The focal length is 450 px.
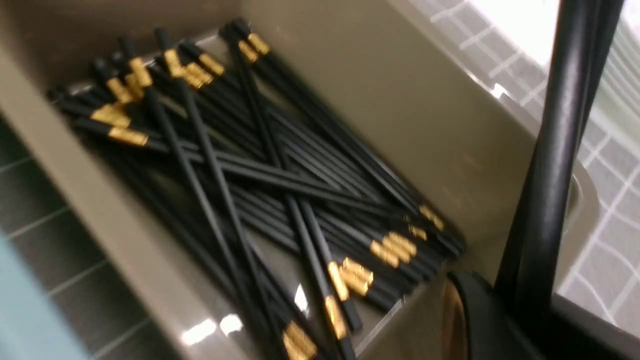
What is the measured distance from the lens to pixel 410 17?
0.931 feet

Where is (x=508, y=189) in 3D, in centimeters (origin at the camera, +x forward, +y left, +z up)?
(28.1, -11.5, -0.2)

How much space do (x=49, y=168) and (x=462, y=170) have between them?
9.25 inches

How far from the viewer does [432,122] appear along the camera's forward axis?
0.992 ft

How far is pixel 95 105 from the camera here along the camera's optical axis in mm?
275

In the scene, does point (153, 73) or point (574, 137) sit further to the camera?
point (153, 73)

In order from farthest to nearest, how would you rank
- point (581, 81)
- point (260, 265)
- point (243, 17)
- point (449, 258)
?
point (243, 17), point (449, 258), point (260, 265), point (581, 81)

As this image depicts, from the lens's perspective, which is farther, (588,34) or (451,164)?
(451,164)

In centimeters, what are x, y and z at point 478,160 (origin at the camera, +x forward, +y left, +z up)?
(29.1, -10.0, 1.6)

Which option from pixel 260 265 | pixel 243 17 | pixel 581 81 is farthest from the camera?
pixel 243 17

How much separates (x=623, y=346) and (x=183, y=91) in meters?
0.274

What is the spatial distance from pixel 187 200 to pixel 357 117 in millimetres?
139

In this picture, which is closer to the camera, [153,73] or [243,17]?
[153,73]

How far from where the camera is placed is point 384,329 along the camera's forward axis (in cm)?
26.5

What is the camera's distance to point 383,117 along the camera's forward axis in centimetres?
32.5

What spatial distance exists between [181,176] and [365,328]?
140 millimetres

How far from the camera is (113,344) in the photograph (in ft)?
0.723

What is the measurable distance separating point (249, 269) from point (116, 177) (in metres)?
0.094

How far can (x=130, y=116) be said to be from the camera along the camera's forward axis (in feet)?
0.907

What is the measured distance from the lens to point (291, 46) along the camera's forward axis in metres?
0.349

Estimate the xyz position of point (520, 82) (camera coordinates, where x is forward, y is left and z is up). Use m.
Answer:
(0.434, -0.189, 0.099)

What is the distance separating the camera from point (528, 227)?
0.090 metres

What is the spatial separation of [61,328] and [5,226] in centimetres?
12.5
